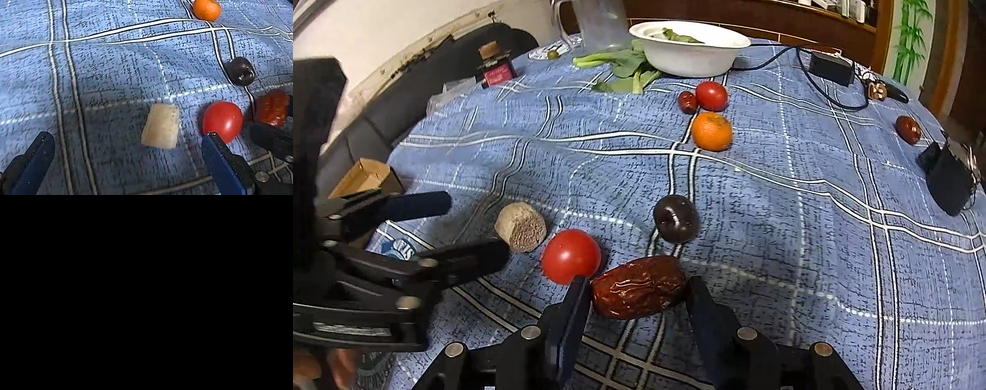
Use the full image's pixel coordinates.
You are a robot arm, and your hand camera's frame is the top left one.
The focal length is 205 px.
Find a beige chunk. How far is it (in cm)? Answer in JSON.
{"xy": [161, 126], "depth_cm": 11.9}
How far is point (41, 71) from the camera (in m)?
0.163
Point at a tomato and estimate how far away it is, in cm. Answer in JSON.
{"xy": [223, 121], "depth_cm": 12.4}
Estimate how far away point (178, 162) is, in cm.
12.9
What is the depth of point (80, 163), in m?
0.125
